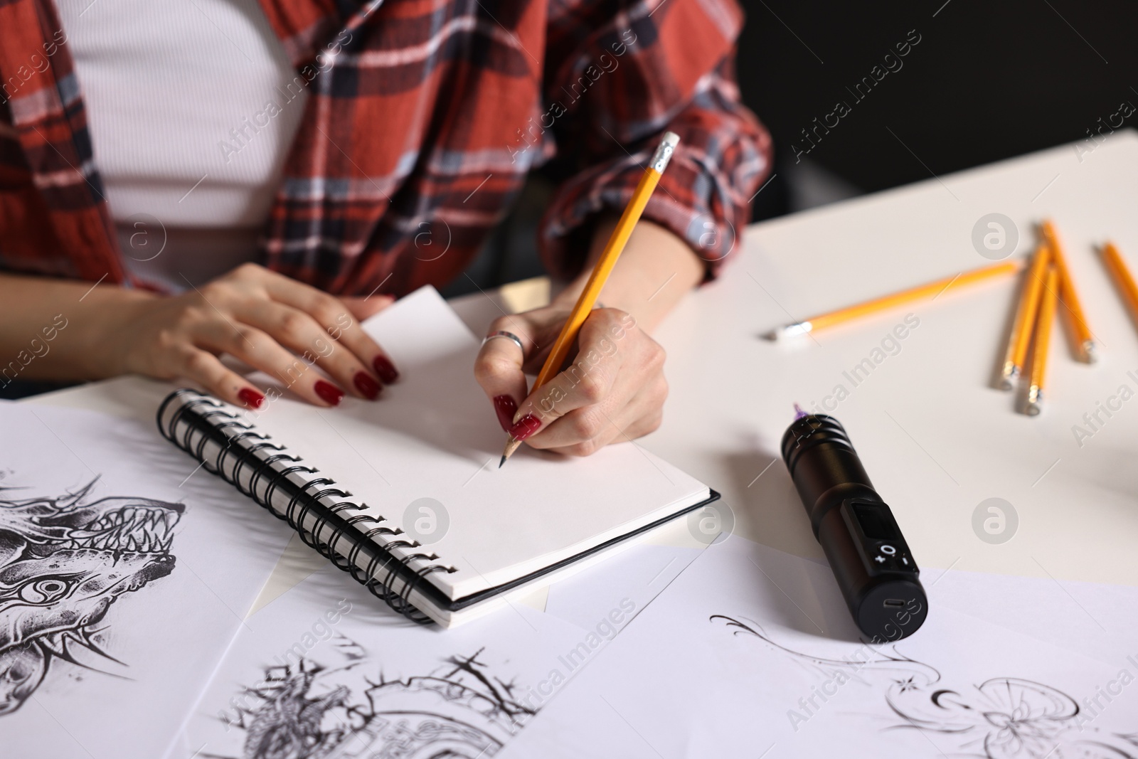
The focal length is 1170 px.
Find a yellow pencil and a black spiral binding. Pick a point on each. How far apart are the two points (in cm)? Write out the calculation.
Yellow pencil: pixel (601, 271), depth ≈ 53.7 cm
Black spiral binding: pixel (303, 502), depth ≈ 50.1 cm
Difference across the image ≈ 16.4 cm
Depth difference = 53.7 - 50.1 = 3.6 cm
Distance = sqrt(difference across the image^2 + depth difference^2) = sqrt(16.4^2 + 3.6^2) = 16.8 cm
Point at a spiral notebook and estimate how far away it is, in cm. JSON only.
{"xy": [432, 478], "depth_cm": 52.0}
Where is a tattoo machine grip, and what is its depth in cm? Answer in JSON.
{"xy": [855, 531], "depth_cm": 47.9}
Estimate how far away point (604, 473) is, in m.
0.532
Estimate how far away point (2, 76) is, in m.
0.632
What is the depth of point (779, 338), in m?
0.642
